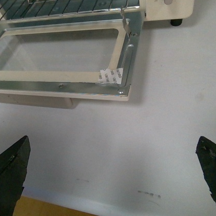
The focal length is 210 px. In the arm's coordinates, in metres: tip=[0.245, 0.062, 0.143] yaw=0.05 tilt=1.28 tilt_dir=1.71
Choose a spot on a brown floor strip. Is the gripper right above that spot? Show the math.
Brown floor strip: pixel (30, 208)
Spot straight below the gripper: (135, 205)
Offset right in the image ~ -0.107 m
Offset up in the image ~ 0.002 m
Image right, in the arm's axes = (cos(yaw), sin(yaw)) = (cos(0.05), sin(0.05)) = (0.999, 0.050)
Image up, in the arm's axes = (-sin(yaw), cos(yaw)) = (-0.050, 0.999)
Move = offset right * image right + offset up * image up = -0.107 * (0.999, 0.050) + 0.002 * (-0.050, 0.999) = (-0.107, -0.003) m
Goal = tip + move = (0.245, 0.062) + (-0.107, -0.003) = (0.138, 0.059) m
Distance to move = sqrt((-0.107)**2 + (-0.003)**2) = 0.107 m
Lined up (within 0.02 m)? 0.107 >= 0.02, so no
